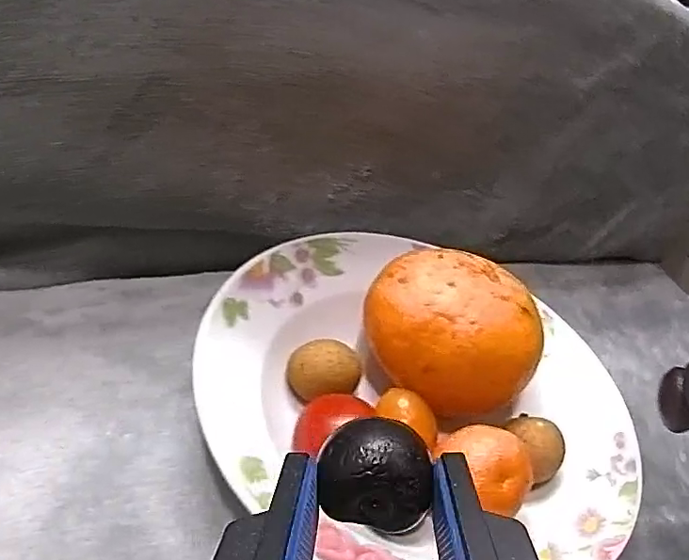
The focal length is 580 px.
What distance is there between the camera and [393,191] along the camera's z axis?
0.924 feet

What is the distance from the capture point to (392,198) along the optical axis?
0.932 ft

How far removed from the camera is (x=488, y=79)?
0.833 ft

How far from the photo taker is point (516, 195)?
0.32 m

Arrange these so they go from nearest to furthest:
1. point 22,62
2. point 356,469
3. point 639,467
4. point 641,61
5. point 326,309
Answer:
1. point 356,469
2. point 22,62
3. point 639,467
4. point 326,309
5. point 641,61

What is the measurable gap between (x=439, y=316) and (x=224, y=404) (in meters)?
0.08

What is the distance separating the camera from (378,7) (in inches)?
8.20

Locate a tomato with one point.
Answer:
(327, 419)

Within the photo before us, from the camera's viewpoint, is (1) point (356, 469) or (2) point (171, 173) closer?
(1) point (356, 469)

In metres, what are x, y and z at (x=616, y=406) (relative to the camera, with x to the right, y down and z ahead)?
(0.120, 0.055, 0.232)

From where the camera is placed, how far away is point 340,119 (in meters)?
0.24

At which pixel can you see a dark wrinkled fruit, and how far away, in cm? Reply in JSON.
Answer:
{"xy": [374, 475], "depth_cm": 11.6}

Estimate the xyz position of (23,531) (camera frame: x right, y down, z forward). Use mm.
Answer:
(-103, 77, 150)

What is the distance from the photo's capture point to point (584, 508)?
0.19 meters

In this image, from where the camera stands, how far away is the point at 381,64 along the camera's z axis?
0.23 meters

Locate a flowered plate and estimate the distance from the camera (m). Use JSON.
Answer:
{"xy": [614, 450], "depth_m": 0.215}

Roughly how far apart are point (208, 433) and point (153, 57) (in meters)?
0.13

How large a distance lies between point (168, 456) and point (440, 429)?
10.4 cm

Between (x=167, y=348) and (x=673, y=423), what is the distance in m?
0.19

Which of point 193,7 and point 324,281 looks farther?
point 324,281
